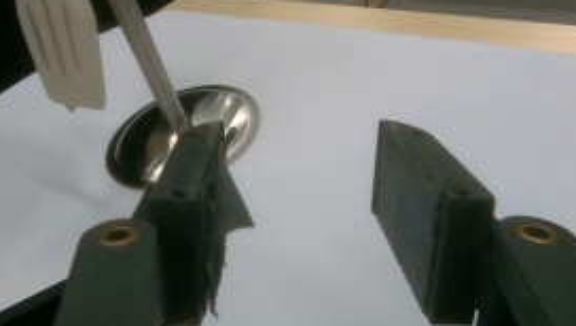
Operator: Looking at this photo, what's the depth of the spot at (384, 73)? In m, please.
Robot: 0.426m
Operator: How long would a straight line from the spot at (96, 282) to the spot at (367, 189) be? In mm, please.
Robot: 278mm
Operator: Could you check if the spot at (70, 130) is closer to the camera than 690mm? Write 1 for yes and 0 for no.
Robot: 1
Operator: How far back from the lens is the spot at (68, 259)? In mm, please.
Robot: 329mm
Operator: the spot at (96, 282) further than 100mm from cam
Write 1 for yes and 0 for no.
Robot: 0
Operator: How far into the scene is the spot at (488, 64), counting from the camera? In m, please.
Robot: 0.406m
